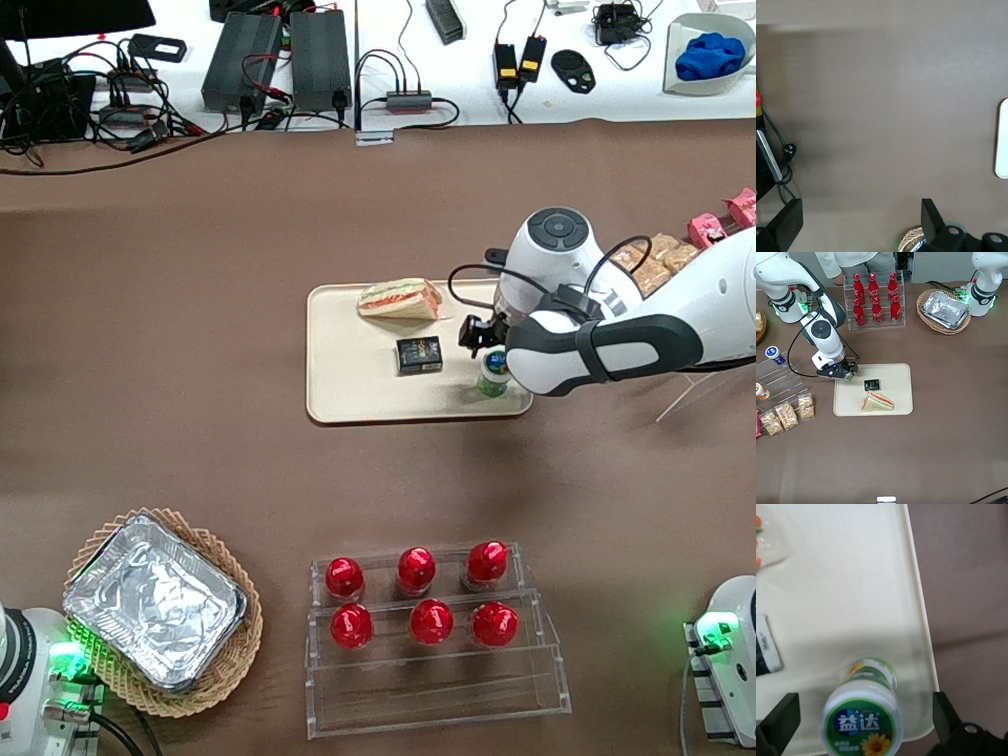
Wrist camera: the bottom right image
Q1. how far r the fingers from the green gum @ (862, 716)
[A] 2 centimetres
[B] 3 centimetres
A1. A

